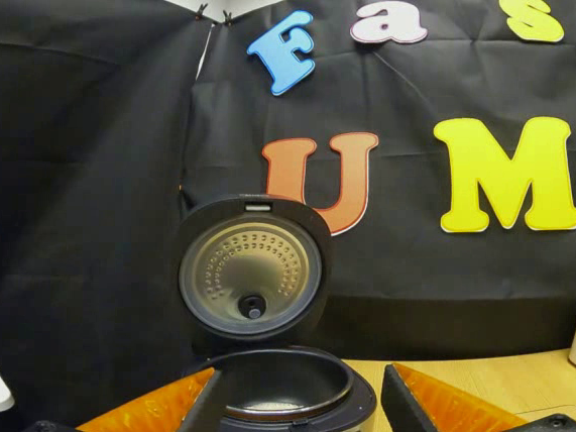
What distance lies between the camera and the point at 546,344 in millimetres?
502

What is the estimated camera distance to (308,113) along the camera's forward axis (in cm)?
84.5

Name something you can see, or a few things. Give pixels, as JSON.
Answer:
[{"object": "light wooden table", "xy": [561, 381]}]

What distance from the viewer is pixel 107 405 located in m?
0.678

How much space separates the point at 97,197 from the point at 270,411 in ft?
2.578

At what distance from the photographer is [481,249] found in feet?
1.889

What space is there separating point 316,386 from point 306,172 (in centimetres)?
58.4

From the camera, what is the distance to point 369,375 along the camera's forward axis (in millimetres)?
569

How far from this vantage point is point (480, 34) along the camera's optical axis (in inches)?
23.20

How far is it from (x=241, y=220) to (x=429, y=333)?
0.525 metres

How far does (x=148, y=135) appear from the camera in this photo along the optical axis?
0.888m

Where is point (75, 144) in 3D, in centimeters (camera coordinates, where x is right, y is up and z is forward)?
(-59.6, 23.7, 72.9)

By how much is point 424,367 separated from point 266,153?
0.736 metres

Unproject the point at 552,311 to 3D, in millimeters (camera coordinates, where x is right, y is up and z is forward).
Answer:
(575, -224, 487)

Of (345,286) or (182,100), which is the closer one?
(345,286)

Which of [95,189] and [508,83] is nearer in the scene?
[508,83]

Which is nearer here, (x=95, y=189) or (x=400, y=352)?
(x=400, y=352)

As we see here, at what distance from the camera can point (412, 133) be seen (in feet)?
2.256
